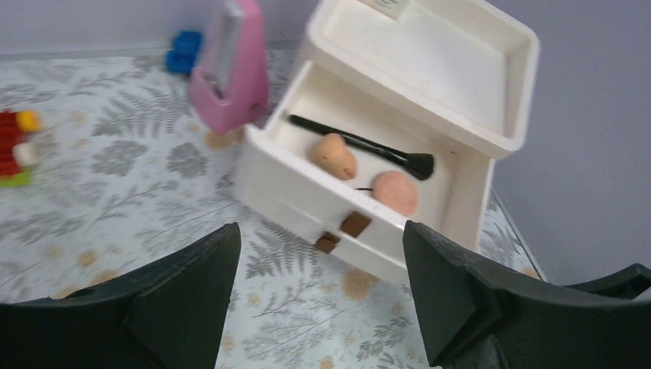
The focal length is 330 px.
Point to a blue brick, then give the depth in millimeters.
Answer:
(185, 51), 537 millimeters

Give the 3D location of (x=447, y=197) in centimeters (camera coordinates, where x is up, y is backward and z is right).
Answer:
(-1.3, -42.3, 15.4)

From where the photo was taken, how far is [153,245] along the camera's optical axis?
17.18 inches

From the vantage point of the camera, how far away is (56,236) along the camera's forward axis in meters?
0.404

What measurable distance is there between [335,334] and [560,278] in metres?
0.516

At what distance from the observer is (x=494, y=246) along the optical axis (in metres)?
0.628

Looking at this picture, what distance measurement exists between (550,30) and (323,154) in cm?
53.0

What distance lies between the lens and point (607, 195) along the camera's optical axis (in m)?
0.575

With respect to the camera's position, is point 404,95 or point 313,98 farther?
point 313,98

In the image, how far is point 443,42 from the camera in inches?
16.53

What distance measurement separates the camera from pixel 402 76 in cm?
36.7

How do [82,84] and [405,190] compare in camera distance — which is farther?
[82,84]

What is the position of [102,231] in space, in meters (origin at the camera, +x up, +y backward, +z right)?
(-0.055, -0.423, -0.291)

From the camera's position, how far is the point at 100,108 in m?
0.487

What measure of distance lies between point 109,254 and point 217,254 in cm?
38.5

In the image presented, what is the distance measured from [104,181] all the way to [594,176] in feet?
2.611

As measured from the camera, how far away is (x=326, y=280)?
495 millimetres

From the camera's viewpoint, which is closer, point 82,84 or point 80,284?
point 80,284
